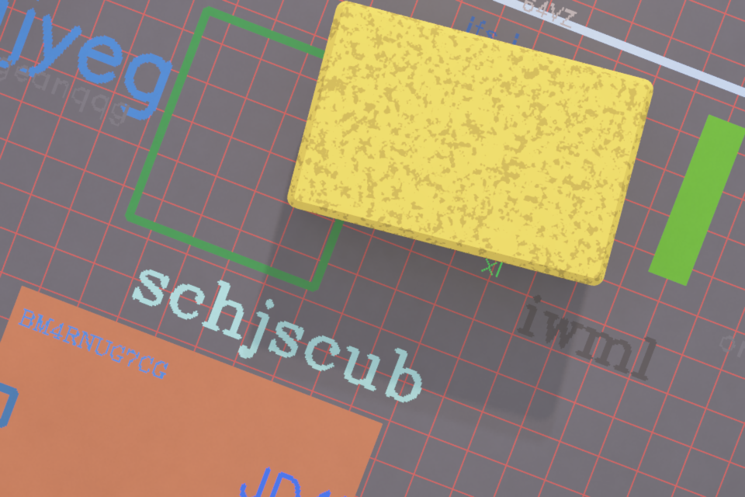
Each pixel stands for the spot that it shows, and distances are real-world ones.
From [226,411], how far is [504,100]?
0.12m

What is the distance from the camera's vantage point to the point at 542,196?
1.006ft

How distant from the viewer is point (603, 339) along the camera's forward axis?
341 mm

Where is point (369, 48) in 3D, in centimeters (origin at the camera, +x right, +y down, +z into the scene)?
(-0.1, -5.2, 30.6)

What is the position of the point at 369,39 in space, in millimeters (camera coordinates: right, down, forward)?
(-1, -55, 306)

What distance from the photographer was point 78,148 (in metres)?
0.34

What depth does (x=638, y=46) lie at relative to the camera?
0.34m

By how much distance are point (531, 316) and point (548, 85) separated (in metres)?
0.07

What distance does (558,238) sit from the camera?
307mm

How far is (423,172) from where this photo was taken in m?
0.31

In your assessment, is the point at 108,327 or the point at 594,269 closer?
the point at 594,269

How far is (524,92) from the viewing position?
0.31 metres

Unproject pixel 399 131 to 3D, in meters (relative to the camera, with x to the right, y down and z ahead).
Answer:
(0.007, -0.031, 0.307)

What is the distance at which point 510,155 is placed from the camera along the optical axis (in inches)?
12.07

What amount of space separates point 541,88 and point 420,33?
35 millimetres

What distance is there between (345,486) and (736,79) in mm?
164

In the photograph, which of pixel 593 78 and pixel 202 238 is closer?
pixel 593 78

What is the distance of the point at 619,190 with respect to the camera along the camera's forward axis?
12.08 inches

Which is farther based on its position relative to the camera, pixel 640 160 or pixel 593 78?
pixel 640 160

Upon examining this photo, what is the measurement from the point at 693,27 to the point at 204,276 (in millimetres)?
159
